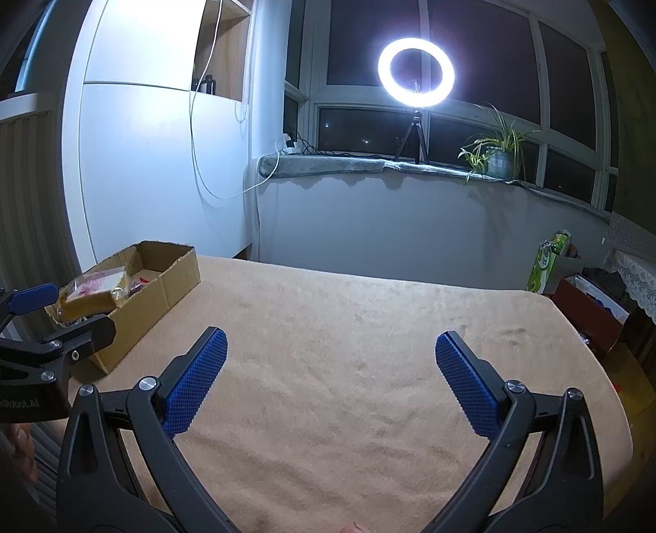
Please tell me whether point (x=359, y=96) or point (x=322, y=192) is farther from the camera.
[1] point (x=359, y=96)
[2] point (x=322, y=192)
[1]
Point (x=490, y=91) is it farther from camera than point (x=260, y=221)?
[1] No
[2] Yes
[2]
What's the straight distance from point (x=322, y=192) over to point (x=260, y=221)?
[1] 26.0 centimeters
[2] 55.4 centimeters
[1]
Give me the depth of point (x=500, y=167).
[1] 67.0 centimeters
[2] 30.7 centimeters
[1]
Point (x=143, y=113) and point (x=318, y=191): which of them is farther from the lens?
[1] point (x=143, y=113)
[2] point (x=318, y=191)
[2]
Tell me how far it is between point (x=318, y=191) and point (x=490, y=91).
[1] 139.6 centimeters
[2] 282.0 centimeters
[1]
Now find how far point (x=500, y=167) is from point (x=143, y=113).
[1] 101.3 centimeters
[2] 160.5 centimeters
[1]
